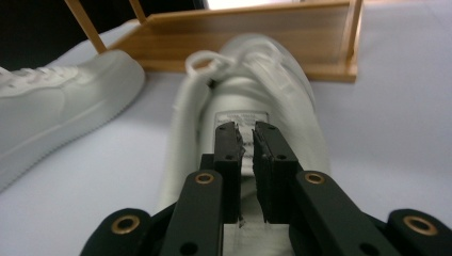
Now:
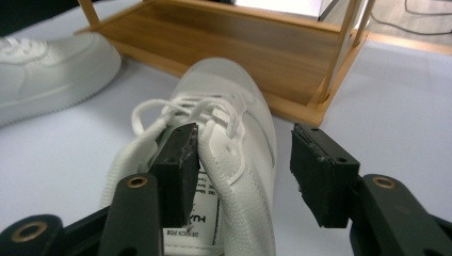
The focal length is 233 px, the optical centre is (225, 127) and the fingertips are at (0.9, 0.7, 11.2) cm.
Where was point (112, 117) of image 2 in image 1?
[153, 121]
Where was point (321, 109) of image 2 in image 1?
[351, 64]
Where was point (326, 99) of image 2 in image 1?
[352, 55]
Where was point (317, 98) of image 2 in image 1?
[345, 55]
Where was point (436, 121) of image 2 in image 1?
out of view
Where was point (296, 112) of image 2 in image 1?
[329, 72]
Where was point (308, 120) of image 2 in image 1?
[343, 75]
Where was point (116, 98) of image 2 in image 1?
[150, 105]
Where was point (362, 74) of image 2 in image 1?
[374, 30]
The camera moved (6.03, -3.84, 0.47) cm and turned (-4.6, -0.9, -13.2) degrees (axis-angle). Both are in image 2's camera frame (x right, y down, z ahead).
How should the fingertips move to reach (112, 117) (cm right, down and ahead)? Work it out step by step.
In image 1: (153, 121)
Lens distortion: small
Without the rotation = (153, 121) rotated by (4.6, 0.9, 13.2) degrees = (162, 86)
Parallax in x = 162 - 112 = 50 px
Pixels from centre = 162 - 225 = -63 px
Depth = (focal length × move right - pixels from centre × move ahead) / parallax = (233 × 6.03 - (-63) × 0.47) / 50 = (1404.99 - (-29.61)) / 50 = 1434.6 / 50 = 28.7 cm
Right of the camera = (x - centre x) × depth / focal length = (112 - 225) × 28.7 / 233 = -13.9 cm
Down from the camera = (y - centre y) × depth / focal length = (117 - 127) × 28.7 / 233 = -1.2 cm
From the fingertips = (right, down, depth) - fingertips = (-13.9, -1.2, 28.7) - (0.9, 0.7, 11.2) = (-14.8, -1.9, 17.5) cm
Between the fingers? no
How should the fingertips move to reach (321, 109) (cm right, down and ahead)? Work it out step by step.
In image 1: (351, 64)
Lens distortion: small
Without the rotation = (351, 64) rotated by (4.6, 0.9, 13.2) degrees = (372, 75)
Parallax in x = 372 - 321 = 51 px
Pixels from centre = 372 - 225 = 147 px
Depth = (focal length × move right - pixels from centre × move ahead) / parallax = (233 × 6.03 - 147 × 0.47) / 51 = (1404.99 - 69.09) / 51 = 1335.9 / 51 = 26.2 cm
Right of the camera = (x - centre x) × depth / focal length = (321 - 225) × 26.2 / 233 = 10.8 cm
Down from the camera = (y - centre y) × depth / focal length = (109 - 127) × 26.2 / 233 = -2.0 cm
From the fingertips = (right, down, depth) - fingertips = (10.8, -2.0, 26.2) - (0.9, 0.7, 11.2) = (9.9, -2.7, 15.0) cm
Between the fingers? no
